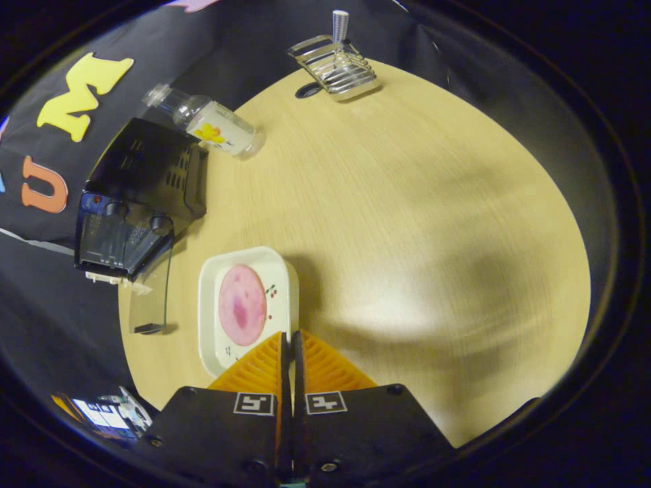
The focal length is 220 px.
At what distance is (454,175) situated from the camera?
0.169 meters

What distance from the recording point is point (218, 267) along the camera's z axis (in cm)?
20.9

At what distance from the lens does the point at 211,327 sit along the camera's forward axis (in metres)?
0.196

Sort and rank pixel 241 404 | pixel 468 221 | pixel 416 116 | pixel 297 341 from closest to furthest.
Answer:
pixel 241 404 → pixel 297 341 → pixel 468 221 → pixel 416 116

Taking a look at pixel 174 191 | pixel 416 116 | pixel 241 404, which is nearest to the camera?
pixel 241 404

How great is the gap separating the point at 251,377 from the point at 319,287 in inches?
4.87

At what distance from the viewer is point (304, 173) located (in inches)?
9.69

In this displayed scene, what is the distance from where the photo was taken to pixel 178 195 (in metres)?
0.278

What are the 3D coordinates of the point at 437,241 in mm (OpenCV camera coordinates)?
(93, -3, 163)

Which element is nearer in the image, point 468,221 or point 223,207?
point 468,221

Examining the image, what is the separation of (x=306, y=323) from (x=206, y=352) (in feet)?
0.379

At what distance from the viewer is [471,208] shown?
0.156 metres

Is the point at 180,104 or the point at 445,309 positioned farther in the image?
the point at 180,104

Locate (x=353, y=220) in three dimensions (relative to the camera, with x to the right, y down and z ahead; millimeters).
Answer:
(27, -25, 203)

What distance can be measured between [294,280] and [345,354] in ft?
0.300

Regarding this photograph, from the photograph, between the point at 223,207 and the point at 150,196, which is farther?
the point at 223,207

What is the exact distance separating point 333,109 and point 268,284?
276 millimetres

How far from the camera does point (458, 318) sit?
138 millimetres

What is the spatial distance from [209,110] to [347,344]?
0.340 m

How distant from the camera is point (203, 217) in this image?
323 mm

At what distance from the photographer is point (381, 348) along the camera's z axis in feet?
0.523

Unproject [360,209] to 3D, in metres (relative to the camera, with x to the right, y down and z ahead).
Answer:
(0.034, -0.037, 0.203)

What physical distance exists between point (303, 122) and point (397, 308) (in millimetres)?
296
